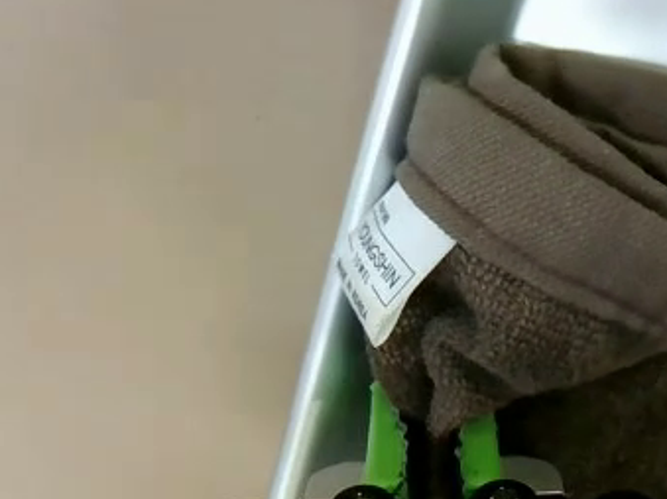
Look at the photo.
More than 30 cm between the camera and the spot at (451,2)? No.
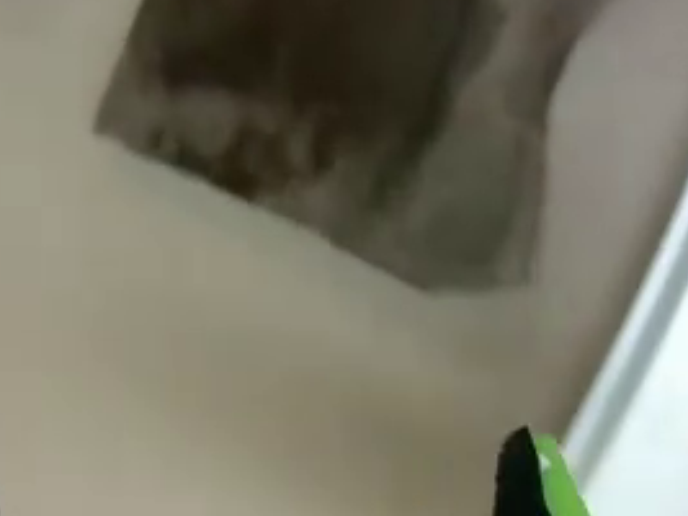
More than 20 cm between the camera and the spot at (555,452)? No.
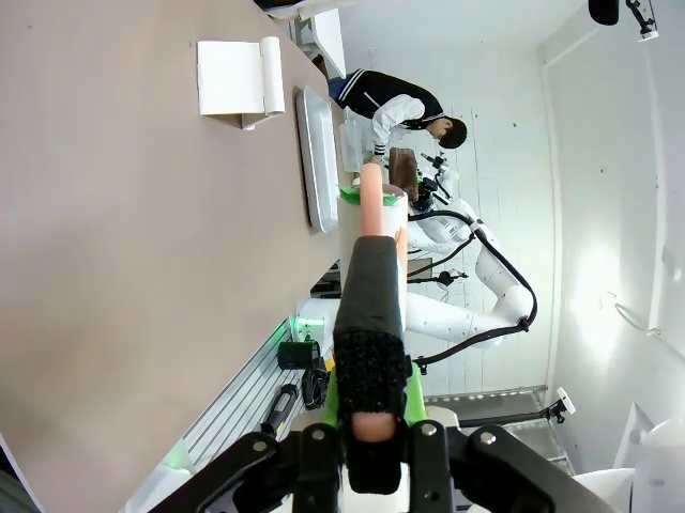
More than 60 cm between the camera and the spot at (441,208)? Yes.
